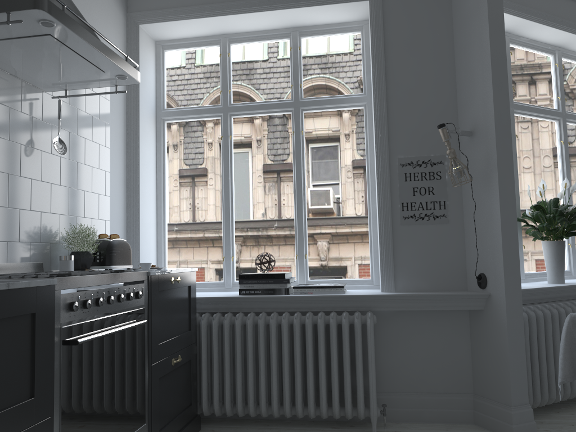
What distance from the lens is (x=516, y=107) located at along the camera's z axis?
13.3 feet

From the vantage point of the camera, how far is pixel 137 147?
370 cm

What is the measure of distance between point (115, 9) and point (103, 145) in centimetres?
104

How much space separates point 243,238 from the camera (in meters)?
3.87

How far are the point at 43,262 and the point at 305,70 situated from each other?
2349 mm

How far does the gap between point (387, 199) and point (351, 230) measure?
0.48 m

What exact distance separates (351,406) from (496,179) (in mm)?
1650

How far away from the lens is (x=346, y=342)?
3098 mm

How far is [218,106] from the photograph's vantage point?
3965mm

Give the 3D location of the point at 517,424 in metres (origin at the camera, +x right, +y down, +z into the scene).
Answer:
(1.33, 1.20, 2.88)

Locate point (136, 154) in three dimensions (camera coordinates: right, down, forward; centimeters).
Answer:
(-112, -45, 369)

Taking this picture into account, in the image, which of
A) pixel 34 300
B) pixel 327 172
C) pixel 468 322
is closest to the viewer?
pixel 34 300

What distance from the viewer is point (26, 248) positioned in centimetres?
256

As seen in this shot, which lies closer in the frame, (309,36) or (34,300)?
(34,300)

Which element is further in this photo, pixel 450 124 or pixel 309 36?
pixel 309 36

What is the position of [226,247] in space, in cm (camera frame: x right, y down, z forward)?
(-47, 24, 385)

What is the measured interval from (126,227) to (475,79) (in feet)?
8.53

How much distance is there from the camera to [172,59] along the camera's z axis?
13.4 feet

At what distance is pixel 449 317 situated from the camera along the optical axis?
10.7ft

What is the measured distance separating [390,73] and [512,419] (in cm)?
230

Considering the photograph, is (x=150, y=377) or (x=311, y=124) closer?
(x=150, y=377)

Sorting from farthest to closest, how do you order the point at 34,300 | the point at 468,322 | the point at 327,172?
1. the point at 327,172
2. the point at 468,322
3. the point at 34,300

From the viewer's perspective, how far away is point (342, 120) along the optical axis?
3.82 m
